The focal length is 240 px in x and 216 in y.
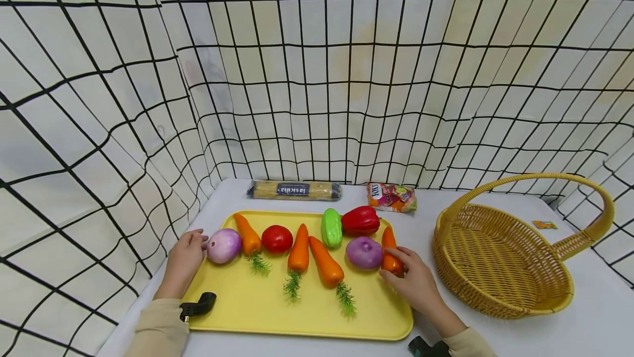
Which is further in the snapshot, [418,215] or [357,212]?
[418,215]

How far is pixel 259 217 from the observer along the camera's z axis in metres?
0.616

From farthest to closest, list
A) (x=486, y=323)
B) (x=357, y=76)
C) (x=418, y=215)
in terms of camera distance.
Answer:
1. (x=418, y=215)
2. (x=357, y=76)
3. (x=486, y=323)

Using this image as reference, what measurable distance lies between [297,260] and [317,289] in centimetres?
7.3

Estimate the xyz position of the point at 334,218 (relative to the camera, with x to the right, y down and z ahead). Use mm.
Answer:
(17, 109, 584)

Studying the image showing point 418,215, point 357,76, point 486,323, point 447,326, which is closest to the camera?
point 447,326

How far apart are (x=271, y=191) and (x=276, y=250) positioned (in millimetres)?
215

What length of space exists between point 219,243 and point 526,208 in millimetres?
818

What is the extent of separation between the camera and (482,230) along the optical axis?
2.022 feet

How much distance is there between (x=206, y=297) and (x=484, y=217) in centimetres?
64.6

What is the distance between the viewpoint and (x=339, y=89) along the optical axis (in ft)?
1.933

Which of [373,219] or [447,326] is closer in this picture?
[447,326]

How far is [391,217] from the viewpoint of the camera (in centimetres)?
66.3

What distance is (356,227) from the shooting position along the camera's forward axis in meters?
0.578

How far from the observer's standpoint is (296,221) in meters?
0.616

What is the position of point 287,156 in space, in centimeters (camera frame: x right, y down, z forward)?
(-12.2, -7.1, 72.7)

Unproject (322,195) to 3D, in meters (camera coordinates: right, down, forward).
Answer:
(-0.016, 0.054, 0.686)

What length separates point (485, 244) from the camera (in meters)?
0.587

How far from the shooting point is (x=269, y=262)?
51.1 centimetres

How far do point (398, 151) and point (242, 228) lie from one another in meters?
0.476

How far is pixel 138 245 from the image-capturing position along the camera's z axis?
43.6 centimetres

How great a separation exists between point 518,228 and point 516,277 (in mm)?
121
